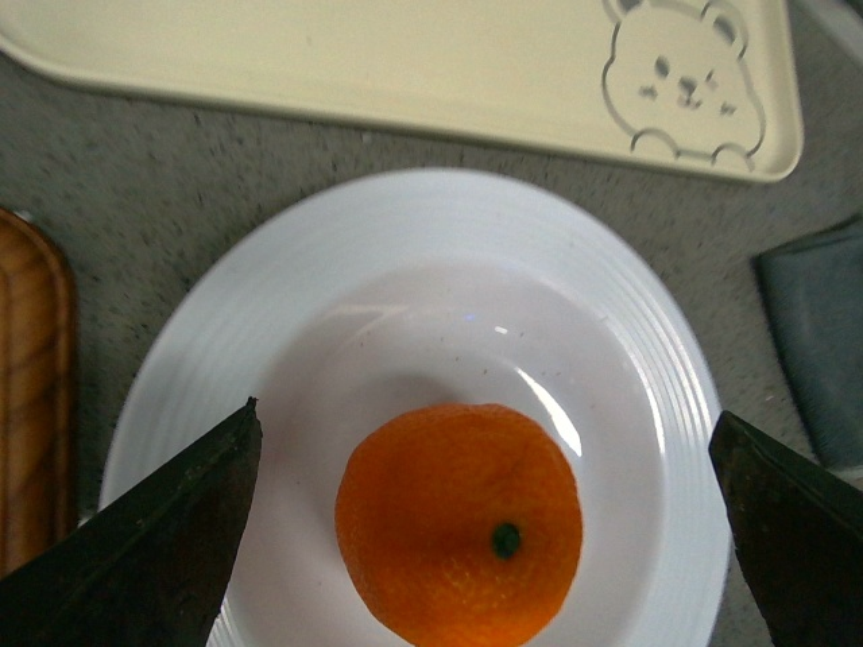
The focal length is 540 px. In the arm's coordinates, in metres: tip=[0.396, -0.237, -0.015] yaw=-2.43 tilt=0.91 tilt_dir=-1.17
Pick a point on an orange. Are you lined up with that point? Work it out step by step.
Orange: pixel (459, 523)
Spot straight below the gripper: (402, 450)
Gap right in the picture ≈ 0.010 m
Gap up in the picture ≈ -0.018 m
Picture right, in the arm's axes = (cos(yaw), sin(yaw)) = (cos(-2.43), sin(-2.43)) = (-0.757, -0.653)
Picture up, in the arm's axes = (-sin(yaw), cos(yaw)) = (0.653, -0.757)
Move = gap right × picture right + gap up × picture up = 0.010 × (-0.757, -0.653) + (-0.018) × (0.653, -0.757) = (-0.019, 0.007) m
Target = tip + move = (0.396, -0.237) + (-0.019, 0.007) = (0.377, -0.230) m
Length of the move = √((-0.019)² + 0.007²) = 0.02025 m
Lined up (within 0.02 m)? 0.02025 ≥ 0.02, so no
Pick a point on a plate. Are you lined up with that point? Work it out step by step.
Plate: pixel (647, 351)
Spot straight below the gripper: (402, 450)
Gap right in the picture ≈ 0.103 m
Gap up in the picture ≈ 0.044 m
Picture right, in the arm's axes = (cos(yaw), sin(yaw)) = (cos(-2.43), sin(-2.43)) = (-0.757, -0.653)
Picture up, in the arm's axes = (-sin(yaw), cos(yaw)) = (0.653, -0.757)
Move = gap right × picture right + gap up × picture up = 0.103 × (-0.757, -0.653) + 0.044 × (0.653, -0.757) = (-0.049, -0.101) m
Target = tip + move = (0.396, -0.237) + (-0.049, -0.101) = (0.347, -0.338) m
Length of the move = √((-0.049)² + (-0.101)²) = 0.112 m
Lined up (within 0.02 m)? 0.112 ≥ 0.02, so no
